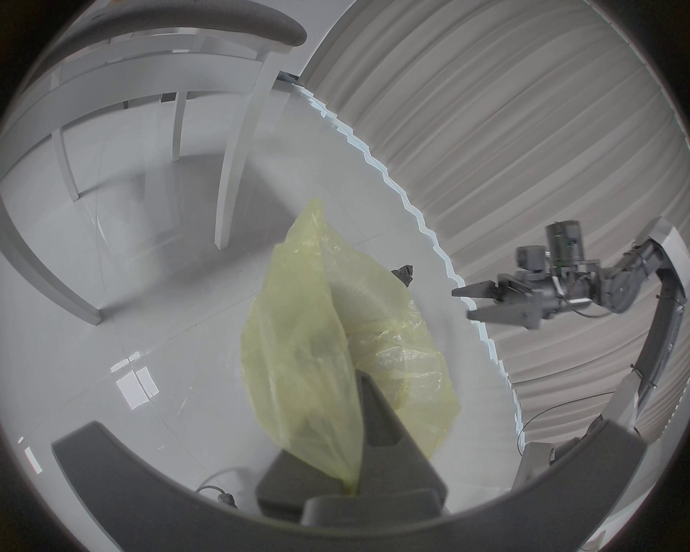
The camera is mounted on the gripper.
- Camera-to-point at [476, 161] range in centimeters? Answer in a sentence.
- The range from the camera to the point at [476, 161] is 86.4cm.
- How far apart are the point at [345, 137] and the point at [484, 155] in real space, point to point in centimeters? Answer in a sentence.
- The distance separating the point at [345, 137] and the point at [484, 155] is roughly 98.0cm.
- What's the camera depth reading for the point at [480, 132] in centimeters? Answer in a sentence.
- The photo places the point at [480, 132] at a depth of 77.3cm.
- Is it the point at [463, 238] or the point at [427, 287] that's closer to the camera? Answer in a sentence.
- Looking at the point at [463, 238] and the point at [427, 287], what sits nearer the lens is the point at [427, 287].
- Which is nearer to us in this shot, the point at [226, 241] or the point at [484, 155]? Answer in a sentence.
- Out of the point at [226, 241] and the point at [484, 155], closest to the camera is the point at [226, 241].
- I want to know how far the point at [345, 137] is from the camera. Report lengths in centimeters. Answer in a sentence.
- Judging by eye, the point at [345, 137] is 121.4cm from the camera.
